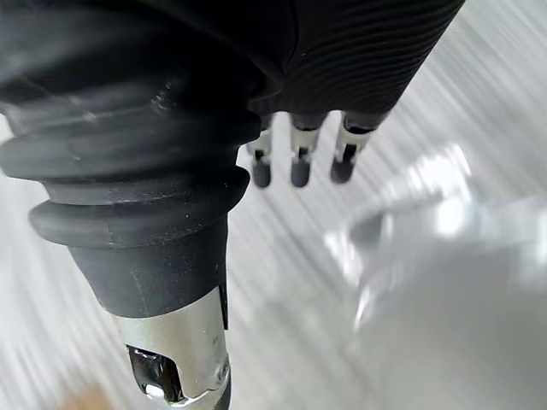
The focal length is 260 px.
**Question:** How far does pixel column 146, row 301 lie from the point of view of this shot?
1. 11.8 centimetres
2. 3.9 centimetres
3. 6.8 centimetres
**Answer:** 3.

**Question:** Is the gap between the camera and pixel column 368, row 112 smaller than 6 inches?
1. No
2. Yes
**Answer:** 2.

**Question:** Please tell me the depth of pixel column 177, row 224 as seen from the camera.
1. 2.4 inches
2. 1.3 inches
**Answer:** 1.

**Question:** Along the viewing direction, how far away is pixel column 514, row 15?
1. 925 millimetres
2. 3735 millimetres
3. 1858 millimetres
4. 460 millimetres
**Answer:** 4.

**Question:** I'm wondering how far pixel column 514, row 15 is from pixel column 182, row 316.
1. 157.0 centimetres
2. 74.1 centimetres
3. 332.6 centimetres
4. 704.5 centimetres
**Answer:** 2.

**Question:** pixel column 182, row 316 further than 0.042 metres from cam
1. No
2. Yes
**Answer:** 2.

